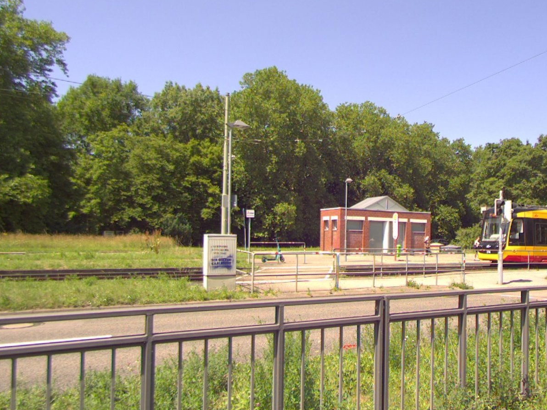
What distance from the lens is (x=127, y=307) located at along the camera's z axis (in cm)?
1004

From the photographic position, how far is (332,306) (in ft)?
33.2

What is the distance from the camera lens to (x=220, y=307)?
33.4 ft

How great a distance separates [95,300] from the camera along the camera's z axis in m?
9.91

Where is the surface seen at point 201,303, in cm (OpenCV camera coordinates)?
(-162, 217, 1057)

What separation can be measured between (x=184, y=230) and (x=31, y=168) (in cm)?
1450

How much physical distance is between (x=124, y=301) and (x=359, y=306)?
5.08 m

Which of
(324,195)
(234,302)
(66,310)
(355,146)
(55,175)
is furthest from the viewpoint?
(355,146)

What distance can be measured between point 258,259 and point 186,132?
42.7 metres

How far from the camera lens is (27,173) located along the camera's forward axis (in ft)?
134

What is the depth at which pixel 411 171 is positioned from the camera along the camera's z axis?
234 ft

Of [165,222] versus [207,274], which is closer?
[207,274]

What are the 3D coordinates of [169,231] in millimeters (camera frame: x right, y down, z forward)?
(-10649, 2739, 48937)

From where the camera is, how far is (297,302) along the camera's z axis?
35.6ft

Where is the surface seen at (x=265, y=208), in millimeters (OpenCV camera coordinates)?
(-903, 444, 54762)

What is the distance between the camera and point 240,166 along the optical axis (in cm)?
5372

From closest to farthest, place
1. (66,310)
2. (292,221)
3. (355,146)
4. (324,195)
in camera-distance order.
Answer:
(66,310) < (292,221) < (324,195) < (355,146)

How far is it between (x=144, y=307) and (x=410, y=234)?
28.0 metres

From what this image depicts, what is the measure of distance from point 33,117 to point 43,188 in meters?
8.48

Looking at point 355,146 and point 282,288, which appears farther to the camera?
point 355,146

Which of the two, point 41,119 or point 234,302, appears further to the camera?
point 41,119

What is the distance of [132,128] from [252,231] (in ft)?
67.3

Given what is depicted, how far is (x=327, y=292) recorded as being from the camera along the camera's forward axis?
11.9 metres
